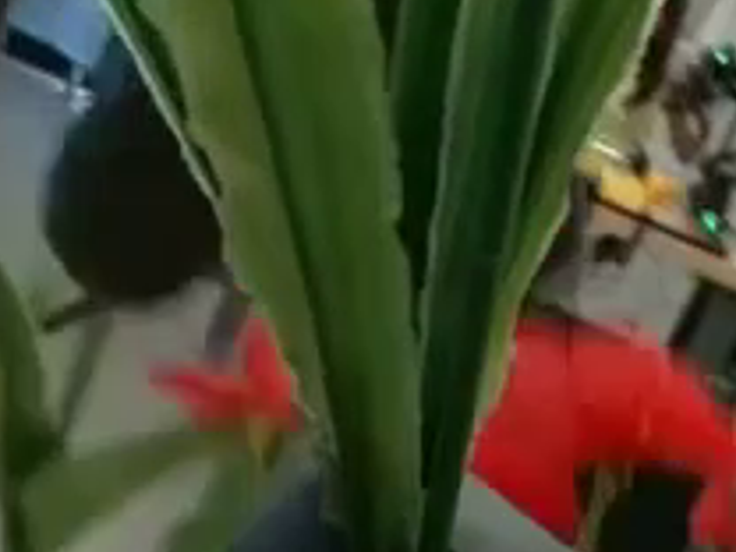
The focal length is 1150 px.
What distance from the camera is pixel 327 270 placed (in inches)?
3.19

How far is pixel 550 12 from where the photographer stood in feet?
0.278

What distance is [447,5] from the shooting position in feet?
0.275

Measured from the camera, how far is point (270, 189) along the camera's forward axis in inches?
3.11

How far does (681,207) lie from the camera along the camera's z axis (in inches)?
120.73

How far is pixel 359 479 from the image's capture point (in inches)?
3.39

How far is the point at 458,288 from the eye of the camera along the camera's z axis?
88mm

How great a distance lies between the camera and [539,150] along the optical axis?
8.7cm
